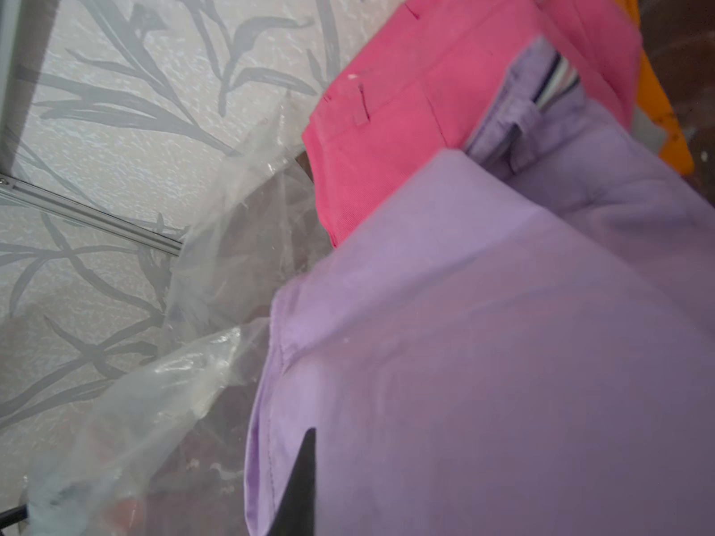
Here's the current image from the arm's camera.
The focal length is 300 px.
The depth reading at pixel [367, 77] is 29 cm.
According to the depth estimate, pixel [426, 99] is 25 cm from the camera.
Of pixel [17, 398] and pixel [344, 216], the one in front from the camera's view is pixel [344, 216].
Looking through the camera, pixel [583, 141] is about 19 cm away.
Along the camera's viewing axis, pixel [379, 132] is 27 cm out.
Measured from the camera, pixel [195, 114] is 50 cm away.
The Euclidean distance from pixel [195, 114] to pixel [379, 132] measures 40 cm.
